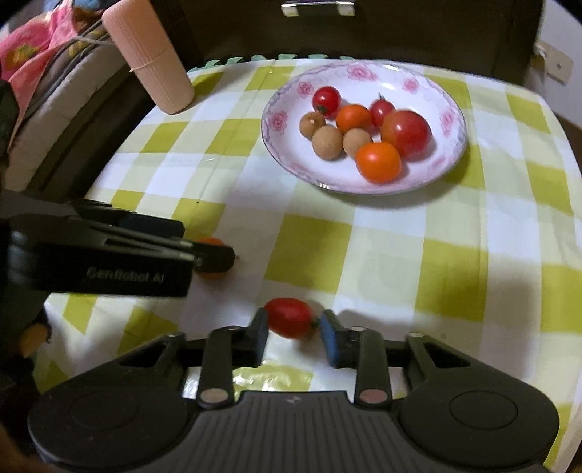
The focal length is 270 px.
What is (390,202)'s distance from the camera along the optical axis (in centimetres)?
20.5

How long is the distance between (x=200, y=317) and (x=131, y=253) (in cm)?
11.3

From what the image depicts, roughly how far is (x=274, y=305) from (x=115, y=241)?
0.087 metres

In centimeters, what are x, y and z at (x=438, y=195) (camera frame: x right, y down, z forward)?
(11.9, -4.7, 19.7)

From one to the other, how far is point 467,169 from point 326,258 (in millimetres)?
155

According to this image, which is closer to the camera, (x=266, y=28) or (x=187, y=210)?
(x=187, y=210)

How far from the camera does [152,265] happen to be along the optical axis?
0.354 ft

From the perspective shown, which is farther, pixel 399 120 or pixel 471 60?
pixel 471 60

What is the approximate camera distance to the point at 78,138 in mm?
267

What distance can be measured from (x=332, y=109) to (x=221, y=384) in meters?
0.243

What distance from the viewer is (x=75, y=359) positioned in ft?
0.653

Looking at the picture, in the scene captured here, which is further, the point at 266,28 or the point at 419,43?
the point at 266,28

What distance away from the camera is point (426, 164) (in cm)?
19.4

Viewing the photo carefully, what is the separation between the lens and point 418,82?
0.215m

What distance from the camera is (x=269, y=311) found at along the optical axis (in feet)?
0.466

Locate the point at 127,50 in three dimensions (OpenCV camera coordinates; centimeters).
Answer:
(-19.2, -23.5, 20.2)

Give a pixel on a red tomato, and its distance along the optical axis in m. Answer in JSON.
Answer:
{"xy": [289, 317], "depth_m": 0.138}

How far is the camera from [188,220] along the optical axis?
0.778 ft
